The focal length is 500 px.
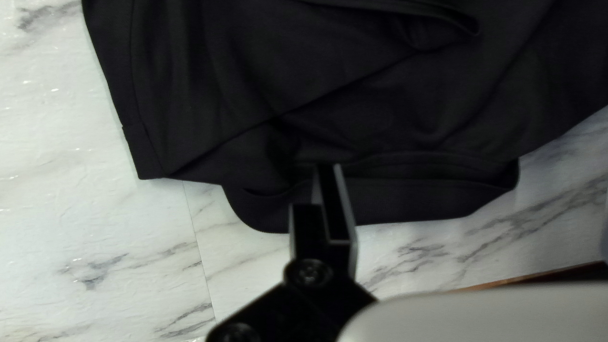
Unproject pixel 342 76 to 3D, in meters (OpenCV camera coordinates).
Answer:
(0.022, -0.056, 0.302)

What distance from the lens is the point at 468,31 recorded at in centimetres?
30.8

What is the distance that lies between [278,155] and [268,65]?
53 mm

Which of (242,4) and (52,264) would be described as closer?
(242,4)

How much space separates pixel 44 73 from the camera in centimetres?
28.5

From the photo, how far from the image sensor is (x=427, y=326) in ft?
0.247

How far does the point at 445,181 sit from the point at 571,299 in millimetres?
267

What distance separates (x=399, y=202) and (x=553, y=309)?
0.262m

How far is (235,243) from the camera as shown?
0.352 meters

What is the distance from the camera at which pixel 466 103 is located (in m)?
0.329

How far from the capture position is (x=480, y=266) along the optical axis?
40.2 centimetres

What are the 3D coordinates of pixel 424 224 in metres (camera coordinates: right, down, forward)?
(0.087, 0.040, 0.376)

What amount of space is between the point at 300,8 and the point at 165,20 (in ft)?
0.250

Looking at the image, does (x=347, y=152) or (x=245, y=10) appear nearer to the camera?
(x=245, y=10)

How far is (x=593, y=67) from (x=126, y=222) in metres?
0.324

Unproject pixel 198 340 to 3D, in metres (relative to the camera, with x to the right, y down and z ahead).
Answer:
(-0.081, 0.129, 0.378)

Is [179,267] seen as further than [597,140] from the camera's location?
No

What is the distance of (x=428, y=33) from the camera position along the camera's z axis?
0.307 metres

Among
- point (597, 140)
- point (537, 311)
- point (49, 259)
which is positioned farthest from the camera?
point (597, 140)

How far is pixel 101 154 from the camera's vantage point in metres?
0.309

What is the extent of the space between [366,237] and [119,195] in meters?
0.176

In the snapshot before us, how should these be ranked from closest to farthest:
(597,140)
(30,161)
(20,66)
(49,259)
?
(20,66) → (30,161) → (49,259) → (597,140)

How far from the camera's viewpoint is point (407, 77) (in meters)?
0.316
